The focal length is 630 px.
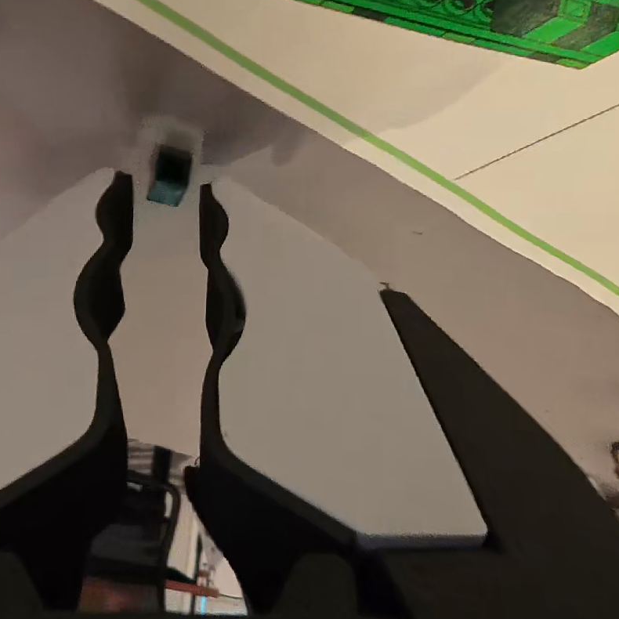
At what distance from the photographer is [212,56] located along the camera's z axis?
0.108 metres

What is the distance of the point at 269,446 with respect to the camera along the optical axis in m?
0.075

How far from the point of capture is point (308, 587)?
0.206 feet

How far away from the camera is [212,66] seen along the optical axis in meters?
0.110

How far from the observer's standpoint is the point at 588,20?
104 mm

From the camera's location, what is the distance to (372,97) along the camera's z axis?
0.390ft
